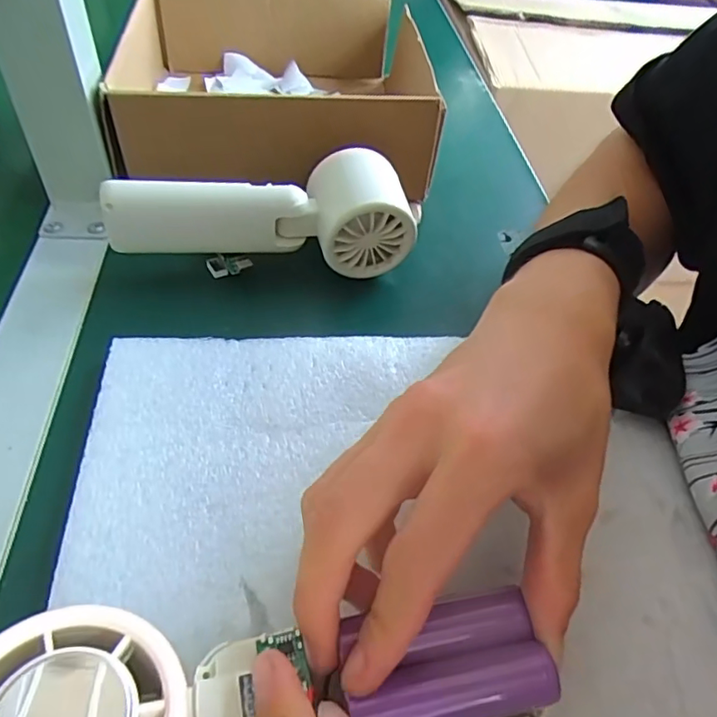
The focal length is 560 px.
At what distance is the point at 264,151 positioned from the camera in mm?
360

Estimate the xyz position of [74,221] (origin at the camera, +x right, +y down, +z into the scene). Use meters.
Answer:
(-0.175, -0.084, 0.344)

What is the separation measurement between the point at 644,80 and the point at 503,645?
11.72 inches

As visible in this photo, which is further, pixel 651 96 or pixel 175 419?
pixel 651 96

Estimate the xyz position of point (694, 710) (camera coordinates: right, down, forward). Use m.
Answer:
(0.110, 0.116, 0.184)

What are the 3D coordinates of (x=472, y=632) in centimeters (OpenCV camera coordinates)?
(3.7, 8.9, 18.1)

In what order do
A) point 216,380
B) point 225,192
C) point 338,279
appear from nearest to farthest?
point 216,380, point 225,192, point 338,279

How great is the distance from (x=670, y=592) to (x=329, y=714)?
135mm

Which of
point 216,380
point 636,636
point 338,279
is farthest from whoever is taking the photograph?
point 338,279

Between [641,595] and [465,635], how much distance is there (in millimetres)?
74

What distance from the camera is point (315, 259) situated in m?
0.329

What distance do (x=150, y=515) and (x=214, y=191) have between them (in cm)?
16.7

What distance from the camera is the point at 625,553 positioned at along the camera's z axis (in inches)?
8.52

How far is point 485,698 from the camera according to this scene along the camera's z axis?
16.6cm

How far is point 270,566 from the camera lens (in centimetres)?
21.2

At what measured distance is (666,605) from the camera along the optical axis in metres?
0.202

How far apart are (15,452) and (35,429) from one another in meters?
0.013

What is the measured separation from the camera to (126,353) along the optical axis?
10.50 inches

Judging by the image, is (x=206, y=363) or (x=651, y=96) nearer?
(x=206, y=363)

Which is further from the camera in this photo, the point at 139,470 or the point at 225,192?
the point at 225,192

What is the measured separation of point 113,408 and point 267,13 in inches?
15.95

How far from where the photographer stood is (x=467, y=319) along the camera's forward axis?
0.314 metres

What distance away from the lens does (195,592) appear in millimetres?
204
